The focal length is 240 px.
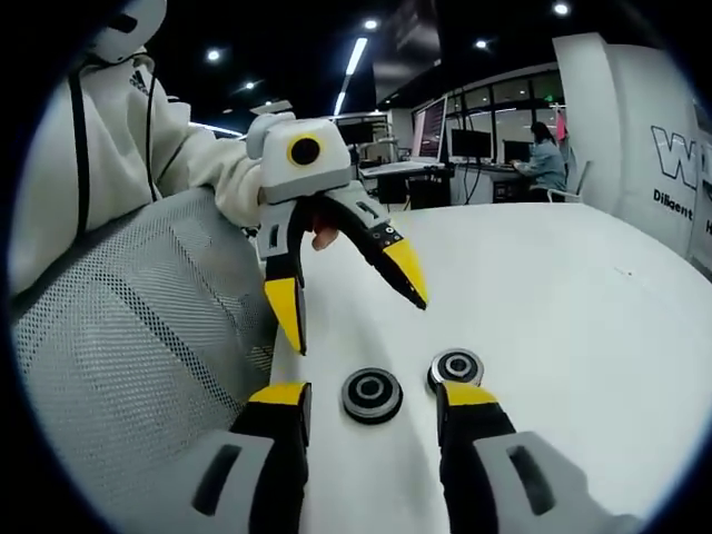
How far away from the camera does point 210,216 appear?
0.798ft

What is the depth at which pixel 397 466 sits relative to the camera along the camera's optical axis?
111mm

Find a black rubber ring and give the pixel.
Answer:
[349,397]

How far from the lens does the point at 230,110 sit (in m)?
3.246

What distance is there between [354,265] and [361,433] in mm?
259

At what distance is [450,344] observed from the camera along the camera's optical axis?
202 millimetres

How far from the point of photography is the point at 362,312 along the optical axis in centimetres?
26.2

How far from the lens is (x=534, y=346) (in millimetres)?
176

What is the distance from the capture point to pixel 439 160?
26.40 inches

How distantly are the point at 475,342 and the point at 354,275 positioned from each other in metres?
0.193

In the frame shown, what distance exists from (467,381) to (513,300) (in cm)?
14.7

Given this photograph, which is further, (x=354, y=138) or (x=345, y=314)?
(x=354, y=138)

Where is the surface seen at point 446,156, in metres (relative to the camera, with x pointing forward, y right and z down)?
(0.697, 0.274, -0.397)

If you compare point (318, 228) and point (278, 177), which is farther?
point (318, 228)

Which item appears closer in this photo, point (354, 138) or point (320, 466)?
point (320, 466)

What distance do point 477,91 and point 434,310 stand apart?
4.858 metres

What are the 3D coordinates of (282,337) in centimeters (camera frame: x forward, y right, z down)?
(23.6, -9.0, 6.9)

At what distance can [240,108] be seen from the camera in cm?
331.3
